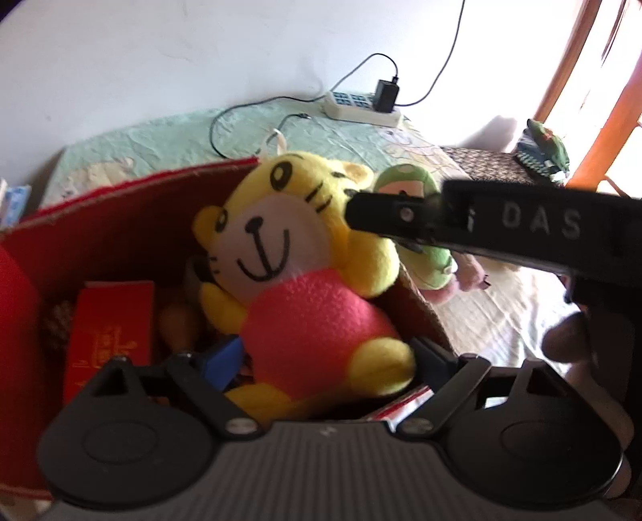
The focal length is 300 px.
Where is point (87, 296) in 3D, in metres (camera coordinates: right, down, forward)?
(-0.212, 0.026, 0.194)

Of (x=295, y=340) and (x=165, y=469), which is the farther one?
(x=295, y=340)

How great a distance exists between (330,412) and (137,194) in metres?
0.194

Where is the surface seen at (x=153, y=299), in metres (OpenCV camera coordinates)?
(-0.145, 0.027, 0.211)

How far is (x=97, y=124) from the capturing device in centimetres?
39.9

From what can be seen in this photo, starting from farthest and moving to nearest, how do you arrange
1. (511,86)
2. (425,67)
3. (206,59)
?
(511,86) > (425,67) > (206,59)

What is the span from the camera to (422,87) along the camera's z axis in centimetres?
72.2

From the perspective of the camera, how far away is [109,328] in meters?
0.184

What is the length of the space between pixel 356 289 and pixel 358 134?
1.539 feet

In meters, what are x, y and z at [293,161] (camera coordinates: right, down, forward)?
(-0.022, -0.062, 0.169)

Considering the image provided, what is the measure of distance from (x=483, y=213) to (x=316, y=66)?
25.83 inches

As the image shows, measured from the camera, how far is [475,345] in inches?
11.96

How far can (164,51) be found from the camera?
37.3 centimetres

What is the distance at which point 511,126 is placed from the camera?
1.027 meters

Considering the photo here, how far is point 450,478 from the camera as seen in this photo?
0.042 m

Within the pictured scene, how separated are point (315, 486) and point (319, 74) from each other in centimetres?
71.2

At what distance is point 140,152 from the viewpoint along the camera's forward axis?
39.7 cm

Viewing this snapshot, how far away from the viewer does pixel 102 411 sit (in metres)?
0.052

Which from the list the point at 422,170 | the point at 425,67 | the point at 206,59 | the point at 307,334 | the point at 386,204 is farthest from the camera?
the point at 425,67

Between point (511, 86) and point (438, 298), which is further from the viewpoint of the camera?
point (511, 86)

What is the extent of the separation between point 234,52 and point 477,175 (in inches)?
30.02

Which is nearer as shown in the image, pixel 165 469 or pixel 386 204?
pixel 165 469

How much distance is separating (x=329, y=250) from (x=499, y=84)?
1.103 metres
